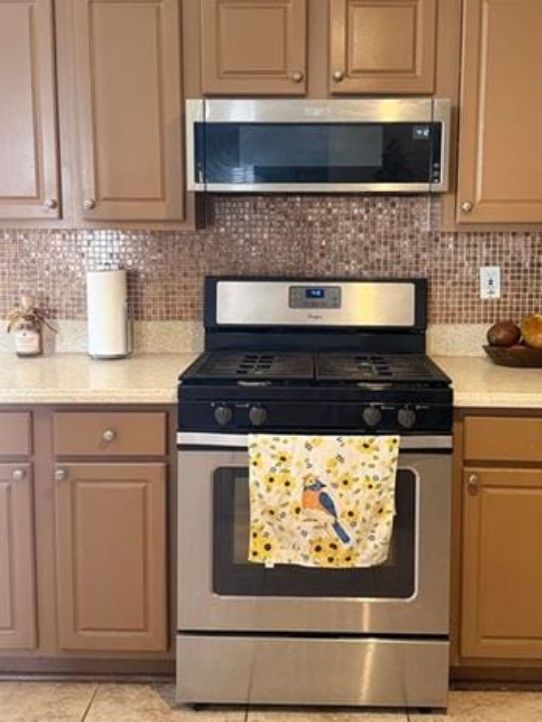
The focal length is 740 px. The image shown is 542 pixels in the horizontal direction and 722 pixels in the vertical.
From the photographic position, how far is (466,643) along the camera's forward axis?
226cm

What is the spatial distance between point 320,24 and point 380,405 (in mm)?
1199

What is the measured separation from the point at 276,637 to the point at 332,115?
61.0 inches

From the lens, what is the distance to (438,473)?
2112 mm

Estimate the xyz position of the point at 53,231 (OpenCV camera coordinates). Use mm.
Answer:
(-791, -478, 2715)

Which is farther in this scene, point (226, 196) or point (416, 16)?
point (226, 196)

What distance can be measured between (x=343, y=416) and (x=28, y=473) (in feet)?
3.12

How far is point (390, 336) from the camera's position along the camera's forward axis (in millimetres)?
2635

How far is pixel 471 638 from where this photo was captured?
2.26 meters

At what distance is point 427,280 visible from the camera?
264 centimetres

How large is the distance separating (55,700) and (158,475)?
747 mm

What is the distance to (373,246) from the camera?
264cm

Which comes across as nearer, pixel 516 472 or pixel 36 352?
pixel 516 472

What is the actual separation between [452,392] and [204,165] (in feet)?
3.34

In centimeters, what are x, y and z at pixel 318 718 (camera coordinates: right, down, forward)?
(14, 102, 221)

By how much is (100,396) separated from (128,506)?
0.34 meters

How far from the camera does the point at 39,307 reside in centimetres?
276

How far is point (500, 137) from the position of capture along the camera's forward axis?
7.42ft

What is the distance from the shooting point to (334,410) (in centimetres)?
209

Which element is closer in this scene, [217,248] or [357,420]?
[357,420]

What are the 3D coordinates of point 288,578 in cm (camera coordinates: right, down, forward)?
(5, 62, 218)
